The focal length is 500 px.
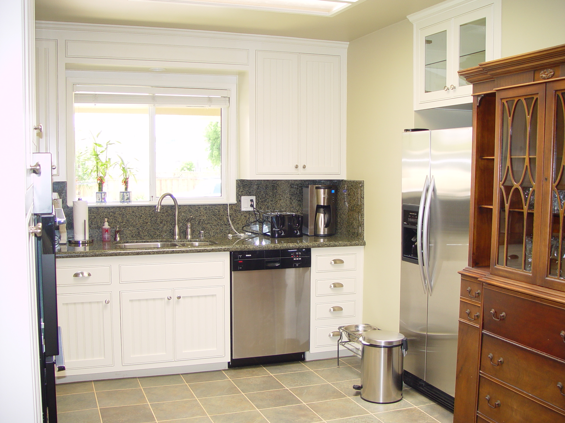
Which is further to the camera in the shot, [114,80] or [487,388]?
[114,80]

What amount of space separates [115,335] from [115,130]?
1571 mm

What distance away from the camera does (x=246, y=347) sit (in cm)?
358

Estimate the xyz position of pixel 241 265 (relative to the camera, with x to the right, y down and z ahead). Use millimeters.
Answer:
(-288, 385, 3521)

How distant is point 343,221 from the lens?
13.5 feet

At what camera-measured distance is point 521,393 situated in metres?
2.19

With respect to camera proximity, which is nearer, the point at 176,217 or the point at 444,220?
the point at 444,220

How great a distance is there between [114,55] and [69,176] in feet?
3.01

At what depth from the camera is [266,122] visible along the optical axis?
3.87 metres

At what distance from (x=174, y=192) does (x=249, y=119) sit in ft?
2.84

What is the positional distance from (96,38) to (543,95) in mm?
2879

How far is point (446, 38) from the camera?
298 cm

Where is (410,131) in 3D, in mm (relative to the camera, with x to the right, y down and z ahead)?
(812, -509, 3164)

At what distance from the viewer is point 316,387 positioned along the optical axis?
3.27 metres

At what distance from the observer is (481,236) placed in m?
2.57

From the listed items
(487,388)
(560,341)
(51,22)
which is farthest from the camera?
(51,22)

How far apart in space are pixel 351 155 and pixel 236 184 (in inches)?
38.1

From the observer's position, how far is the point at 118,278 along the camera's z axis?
331 cm

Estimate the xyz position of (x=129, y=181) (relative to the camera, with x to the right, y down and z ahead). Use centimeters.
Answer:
(-121, -24, 393)

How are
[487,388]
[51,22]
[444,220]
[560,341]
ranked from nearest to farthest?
1. [560,341]
2. [487,388]
3. [444,220]
4. [51,22]

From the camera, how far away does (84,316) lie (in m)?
3.27

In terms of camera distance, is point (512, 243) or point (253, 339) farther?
point (253, 339)

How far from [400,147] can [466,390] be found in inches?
62.3
